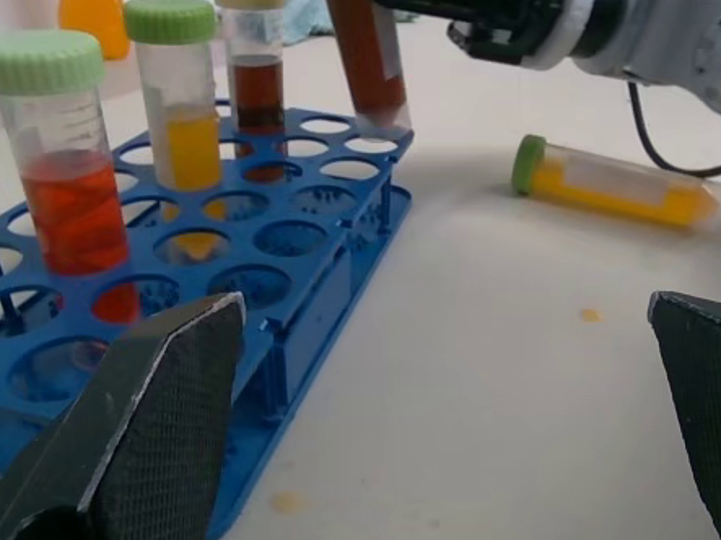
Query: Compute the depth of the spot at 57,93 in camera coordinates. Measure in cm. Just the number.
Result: 18.7
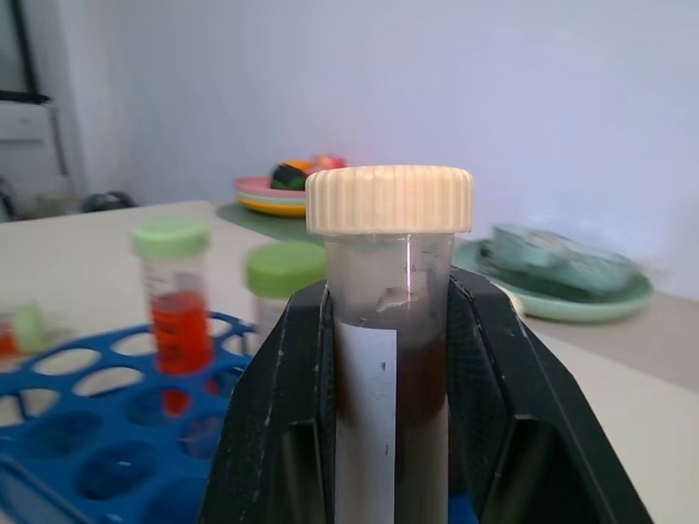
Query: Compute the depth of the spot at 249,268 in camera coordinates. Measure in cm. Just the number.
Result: 16.9
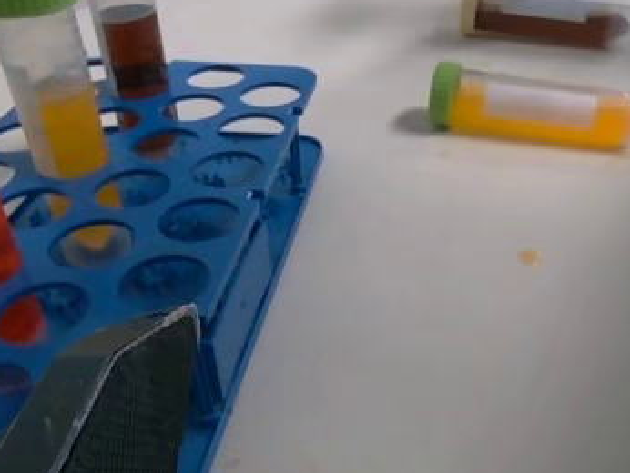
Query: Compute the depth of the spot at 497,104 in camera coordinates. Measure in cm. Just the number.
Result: 37.1
